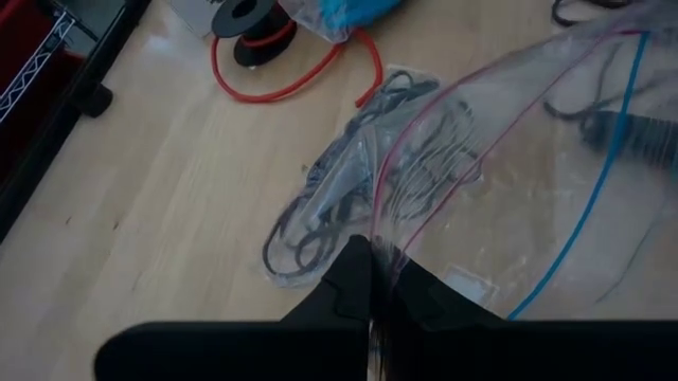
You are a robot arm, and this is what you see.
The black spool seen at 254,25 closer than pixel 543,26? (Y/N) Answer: N
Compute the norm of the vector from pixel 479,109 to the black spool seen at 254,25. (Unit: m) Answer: About 0.191m
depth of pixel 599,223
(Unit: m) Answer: About 0.153m
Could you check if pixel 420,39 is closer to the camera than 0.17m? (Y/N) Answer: N
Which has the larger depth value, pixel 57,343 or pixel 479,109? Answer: Pixel 57,343
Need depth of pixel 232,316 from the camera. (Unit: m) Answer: About 0.202m
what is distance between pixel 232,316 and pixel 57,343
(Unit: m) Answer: About 0.154m
